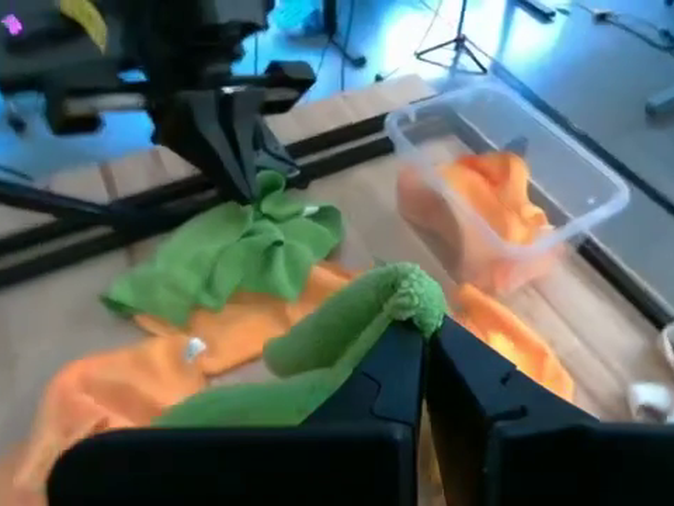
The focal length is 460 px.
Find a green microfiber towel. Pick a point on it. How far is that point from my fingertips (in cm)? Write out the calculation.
Where the fingertips would meet: pixel (427, 331), depth ≈ 10.9 cm
Green microfiber towel: pixel (249, 248), depth ≈ 53.1 cm
Ahead = object depth - fingertip depth = 53.1 - 10.9 = 42.2 cm
Right of the fingertips ≈ -16.7 cm
Down from the fingertips ≈ -2.5 cm
Distance = √(ahead² + right² + down²) = √(42.2² + (-16.7)² + (-2.5)²) = 45.5 cm
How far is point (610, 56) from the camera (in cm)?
277.3
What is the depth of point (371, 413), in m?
0.061
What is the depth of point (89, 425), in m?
0.424
